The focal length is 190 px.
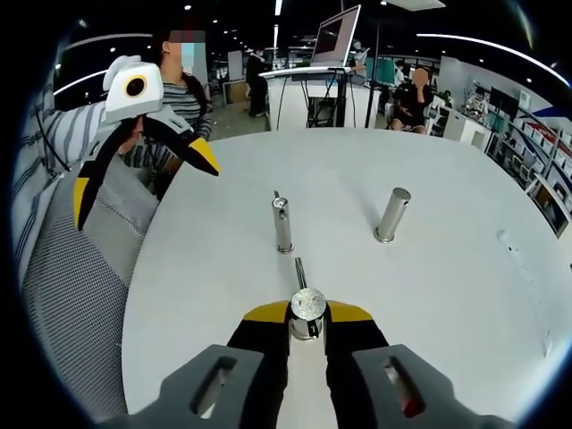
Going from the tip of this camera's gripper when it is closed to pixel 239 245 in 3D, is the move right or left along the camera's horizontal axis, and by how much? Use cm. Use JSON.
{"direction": "left", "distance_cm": 6.9}

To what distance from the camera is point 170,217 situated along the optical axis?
0.235 metres

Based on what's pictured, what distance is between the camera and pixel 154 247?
0.196m

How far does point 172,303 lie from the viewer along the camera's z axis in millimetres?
147

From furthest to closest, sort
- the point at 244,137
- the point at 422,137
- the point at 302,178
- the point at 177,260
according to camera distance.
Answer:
the point at 422,137 → the point at 244,137 → the point at 302,178 → the point at 177,260

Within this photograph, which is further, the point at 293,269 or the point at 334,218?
the point at 334,218

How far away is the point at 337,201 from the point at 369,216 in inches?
1.91

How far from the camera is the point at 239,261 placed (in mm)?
188

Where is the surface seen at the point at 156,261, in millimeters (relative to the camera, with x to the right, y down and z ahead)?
(-174, 52, 181)

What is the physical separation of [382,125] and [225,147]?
230.3 centimetres

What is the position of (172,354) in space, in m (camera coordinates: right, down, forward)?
(-0.115, 0.124, 0.109)

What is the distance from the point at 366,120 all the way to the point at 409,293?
6.057 feet

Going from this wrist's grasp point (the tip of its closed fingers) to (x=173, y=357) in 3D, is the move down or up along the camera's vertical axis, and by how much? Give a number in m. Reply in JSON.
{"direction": "down", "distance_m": 0.063}

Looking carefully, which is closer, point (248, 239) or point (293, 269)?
point (293, 269)

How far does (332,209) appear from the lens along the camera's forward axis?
0.242 m

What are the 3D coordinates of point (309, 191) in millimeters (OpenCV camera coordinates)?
(16, -39, 269)

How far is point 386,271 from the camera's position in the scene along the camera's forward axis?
0.176m

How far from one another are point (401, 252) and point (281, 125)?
1.979 m

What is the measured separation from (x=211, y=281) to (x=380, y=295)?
166 mm

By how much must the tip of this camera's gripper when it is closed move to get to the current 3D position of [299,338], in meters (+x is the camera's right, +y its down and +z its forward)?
(-0.003, 0.034, 0.005)

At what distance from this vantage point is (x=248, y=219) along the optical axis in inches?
9.10

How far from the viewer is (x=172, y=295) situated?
153mm

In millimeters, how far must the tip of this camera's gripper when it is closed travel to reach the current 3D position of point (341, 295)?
51

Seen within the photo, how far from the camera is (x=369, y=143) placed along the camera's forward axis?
1.341 feet

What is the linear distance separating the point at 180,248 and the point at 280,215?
0.458 feet

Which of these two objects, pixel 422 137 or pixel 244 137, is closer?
pixel 244 137

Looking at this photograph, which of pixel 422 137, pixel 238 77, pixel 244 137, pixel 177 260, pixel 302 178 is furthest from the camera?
pixel 238 77
